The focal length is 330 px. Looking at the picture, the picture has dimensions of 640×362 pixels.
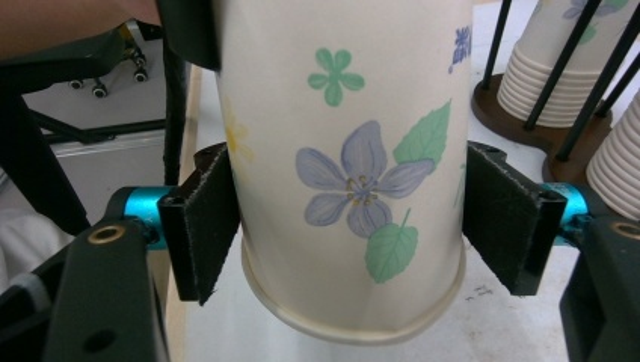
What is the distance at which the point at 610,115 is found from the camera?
269 mm

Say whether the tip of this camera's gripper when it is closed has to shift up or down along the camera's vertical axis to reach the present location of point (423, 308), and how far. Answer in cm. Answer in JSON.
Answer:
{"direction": "down", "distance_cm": 3.0}

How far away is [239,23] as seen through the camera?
0.212 feet

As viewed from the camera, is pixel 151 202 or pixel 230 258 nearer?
pixel 151 202

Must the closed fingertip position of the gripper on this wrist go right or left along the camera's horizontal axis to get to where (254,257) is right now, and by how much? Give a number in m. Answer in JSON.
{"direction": "left", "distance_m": 0.028}

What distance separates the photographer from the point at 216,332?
0.565 feet

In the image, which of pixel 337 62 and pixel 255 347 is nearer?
pixel 337 62

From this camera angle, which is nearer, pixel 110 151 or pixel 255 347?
pixel 255 347

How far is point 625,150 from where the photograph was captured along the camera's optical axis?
7.45 inches

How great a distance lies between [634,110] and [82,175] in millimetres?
1518

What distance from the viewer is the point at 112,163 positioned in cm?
128.0

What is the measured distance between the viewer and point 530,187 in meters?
0.08

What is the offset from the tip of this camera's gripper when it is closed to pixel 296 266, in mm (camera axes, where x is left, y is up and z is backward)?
(15, -16, 27)

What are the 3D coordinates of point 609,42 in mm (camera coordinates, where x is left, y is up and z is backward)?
(-189, 90, -213)

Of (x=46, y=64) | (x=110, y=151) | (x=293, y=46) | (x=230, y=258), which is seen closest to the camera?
(x=293, y=46)

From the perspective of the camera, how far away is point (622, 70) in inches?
13.22

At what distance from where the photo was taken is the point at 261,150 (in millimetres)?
75

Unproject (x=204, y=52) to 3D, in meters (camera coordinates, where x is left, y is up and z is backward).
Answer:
(0.025, 0.028, -0.071)

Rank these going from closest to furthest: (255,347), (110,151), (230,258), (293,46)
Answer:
(293,46)
(255,347)
(230,258)
(110,151)

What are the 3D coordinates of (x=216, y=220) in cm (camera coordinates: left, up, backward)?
(2.8, -1.1, -9.0)

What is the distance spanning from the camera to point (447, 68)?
0.222 feet

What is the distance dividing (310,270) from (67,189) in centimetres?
47.5

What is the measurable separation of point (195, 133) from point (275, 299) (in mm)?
242

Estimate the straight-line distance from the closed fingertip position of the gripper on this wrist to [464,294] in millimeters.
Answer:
111

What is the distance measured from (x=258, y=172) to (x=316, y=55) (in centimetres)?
3.1
